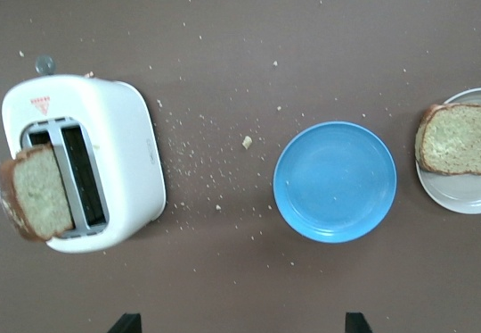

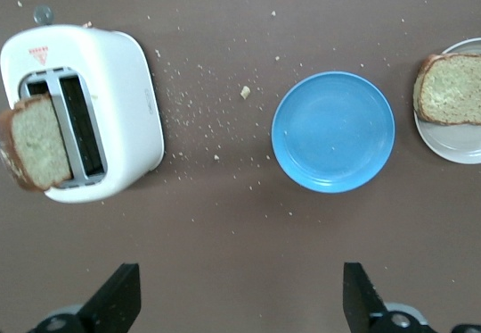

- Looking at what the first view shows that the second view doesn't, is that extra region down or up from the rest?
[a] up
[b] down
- [a] up
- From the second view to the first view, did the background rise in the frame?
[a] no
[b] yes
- [a] no
